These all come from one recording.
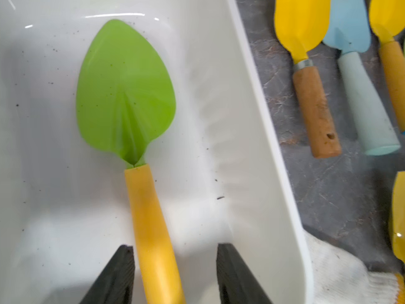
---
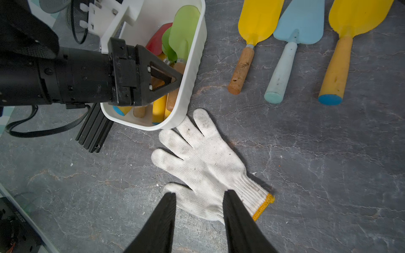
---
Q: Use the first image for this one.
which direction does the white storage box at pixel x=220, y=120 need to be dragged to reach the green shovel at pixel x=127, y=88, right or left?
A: Left.
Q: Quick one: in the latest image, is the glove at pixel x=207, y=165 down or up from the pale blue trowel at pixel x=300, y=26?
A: Down.
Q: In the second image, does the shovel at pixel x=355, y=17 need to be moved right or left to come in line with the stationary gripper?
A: Left.
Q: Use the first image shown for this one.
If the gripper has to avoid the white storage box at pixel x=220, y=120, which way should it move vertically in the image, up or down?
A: Down.
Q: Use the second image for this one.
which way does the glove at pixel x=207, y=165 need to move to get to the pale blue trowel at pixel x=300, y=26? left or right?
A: Right.
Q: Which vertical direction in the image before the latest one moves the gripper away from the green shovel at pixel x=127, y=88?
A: Down.
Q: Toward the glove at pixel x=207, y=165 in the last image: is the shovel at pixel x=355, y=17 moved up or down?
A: Down.
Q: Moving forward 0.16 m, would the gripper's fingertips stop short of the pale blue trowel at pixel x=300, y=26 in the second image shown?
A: Yes.
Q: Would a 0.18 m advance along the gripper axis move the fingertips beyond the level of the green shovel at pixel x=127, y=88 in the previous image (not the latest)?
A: Yes.
